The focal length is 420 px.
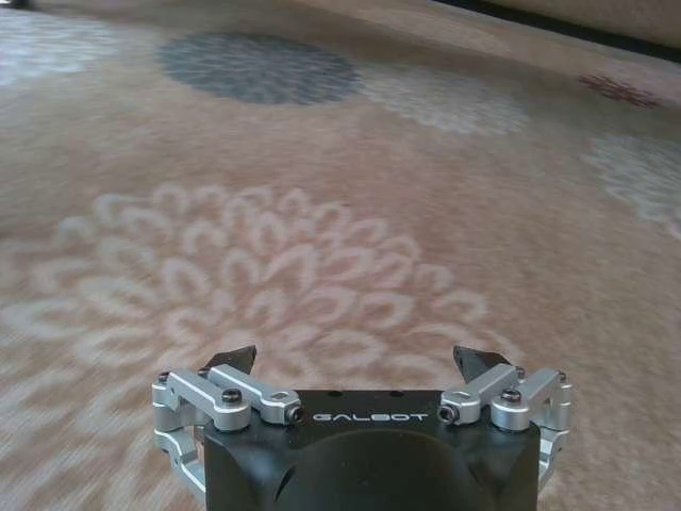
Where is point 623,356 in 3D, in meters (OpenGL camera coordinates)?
(0.252, -0.087, -0.361)

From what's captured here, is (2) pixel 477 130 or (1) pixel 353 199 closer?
(1) pixel 353 199

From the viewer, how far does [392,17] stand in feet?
3.997

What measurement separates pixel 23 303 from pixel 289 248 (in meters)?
0.215

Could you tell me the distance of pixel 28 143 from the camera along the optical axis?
46.0cm

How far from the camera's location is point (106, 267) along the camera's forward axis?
0.346m

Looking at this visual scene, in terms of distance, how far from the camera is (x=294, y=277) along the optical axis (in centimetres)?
37.2

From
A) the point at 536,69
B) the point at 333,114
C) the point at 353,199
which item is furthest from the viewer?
the point at 536,69

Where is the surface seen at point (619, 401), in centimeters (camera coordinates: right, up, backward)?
(22.5, -11.4, -32.5)

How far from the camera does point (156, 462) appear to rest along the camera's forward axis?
0.792 ft

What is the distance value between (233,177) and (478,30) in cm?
116.7

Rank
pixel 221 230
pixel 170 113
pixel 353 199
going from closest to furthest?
1. pixel 221 230
2. pixel 353 199
3. pixel 170 113

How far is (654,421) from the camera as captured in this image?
1.040 ft

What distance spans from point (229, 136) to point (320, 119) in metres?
0.149

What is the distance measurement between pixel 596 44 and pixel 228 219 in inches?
62.38

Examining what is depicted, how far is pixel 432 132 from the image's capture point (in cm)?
65.0

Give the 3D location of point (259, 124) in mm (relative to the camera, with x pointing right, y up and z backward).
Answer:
(-107, 188, -583)

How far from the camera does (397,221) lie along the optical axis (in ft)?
1.504

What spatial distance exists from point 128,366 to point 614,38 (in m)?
1.834

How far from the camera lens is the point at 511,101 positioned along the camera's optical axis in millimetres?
821

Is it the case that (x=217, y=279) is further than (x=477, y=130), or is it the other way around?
(x=477, y=130)

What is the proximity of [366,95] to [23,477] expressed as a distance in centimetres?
68.0

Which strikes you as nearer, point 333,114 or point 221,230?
point 221,230
